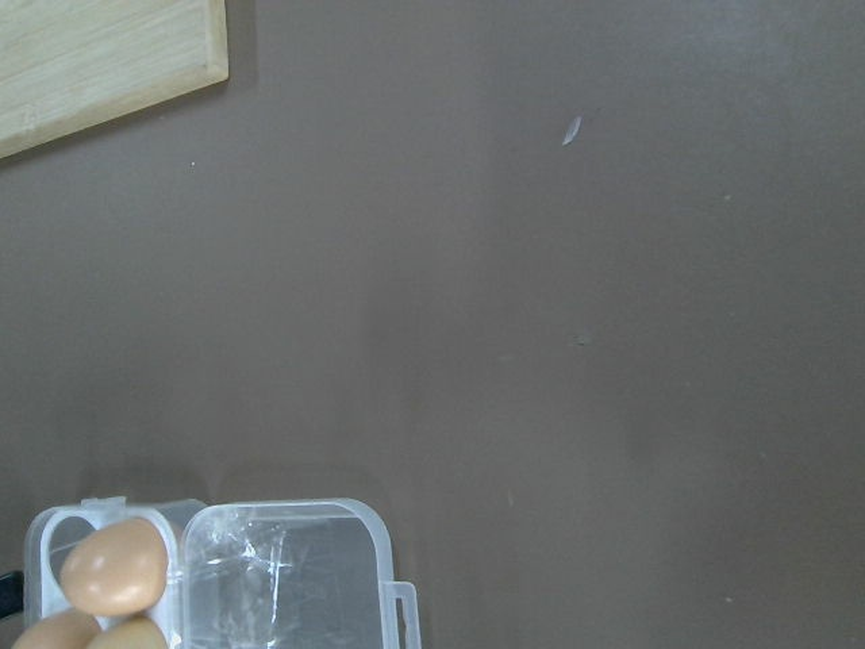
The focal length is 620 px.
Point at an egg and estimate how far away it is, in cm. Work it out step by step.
Pixel: (112, 575)
Edges: (100, 528), (129, 614)
Size in the image = √((129 − 100)² + (614 − 528)²) = 91 px
Actual size ≈ 4.2 cm
Distance = focal length × actual size / size in the image = 620 × 4.2 / 91 = 28.6 cm
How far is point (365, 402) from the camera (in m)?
0.306
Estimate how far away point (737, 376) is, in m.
0.244
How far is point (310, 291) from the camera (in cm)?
32.2
